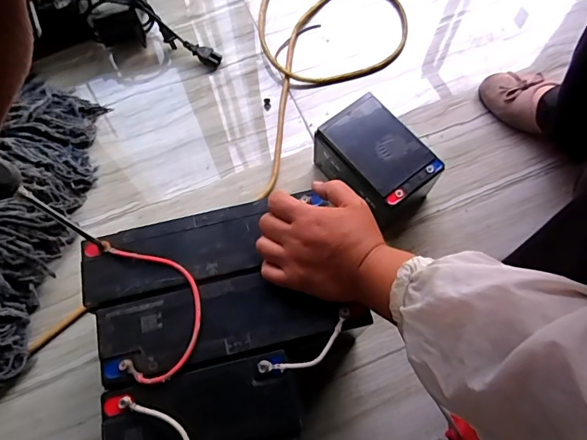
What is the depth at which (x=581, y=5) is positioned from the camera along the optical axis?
747mm

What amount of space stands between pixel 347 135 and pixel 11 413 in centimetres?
55.3

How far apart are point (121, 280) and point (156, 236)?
0.180 feet

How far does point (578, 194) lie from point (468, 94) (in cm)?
49.3

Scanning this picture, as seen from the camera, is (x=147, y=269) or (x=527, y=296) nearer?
(x=527, y=296)

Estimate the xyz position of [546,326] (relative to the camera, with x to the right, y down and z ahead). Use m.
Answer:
(0.134, 0.057, 0.231)

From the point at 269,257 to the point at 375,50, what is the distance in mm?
479

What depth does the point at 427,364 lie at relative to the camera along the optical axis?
0.981ft

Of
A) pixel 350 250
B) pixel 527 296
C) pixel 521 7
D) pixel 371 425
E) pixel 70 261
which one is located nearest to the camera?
pixel 527 296

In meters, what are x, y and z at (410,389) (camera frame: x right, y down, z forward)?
(0.147, 0.214, 0.552)

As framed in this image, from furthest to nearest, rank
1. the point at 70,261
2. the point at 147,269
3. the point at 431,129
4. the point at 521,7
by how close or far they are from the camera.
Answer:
the point at 521,7, the point at 431,129, the point at 70,261, the point at 147,269

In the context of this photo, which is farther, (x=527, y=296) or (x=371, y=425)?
(x=371, y=425)

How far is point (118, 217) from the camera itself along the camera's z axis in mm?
651

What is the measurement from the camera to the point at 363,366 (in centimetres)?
56.0

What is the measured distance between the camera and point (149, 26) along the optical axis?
2.476 ft

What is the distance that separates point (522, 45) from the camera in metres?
0.737

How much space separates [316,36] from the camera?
2.488 feet

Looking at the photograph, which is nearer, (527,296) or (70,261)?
(527,296)

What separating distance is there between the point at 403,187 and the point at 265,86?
0.310 metres

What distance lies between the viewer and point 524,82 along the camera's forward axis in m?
0.656

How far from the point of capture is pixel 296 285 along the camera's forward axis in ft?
1.365

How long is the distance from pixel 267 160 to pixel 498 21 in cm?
47.9

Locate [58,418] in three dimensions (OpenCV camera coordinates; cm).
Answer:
(-29.4, 25.0, 55.3)
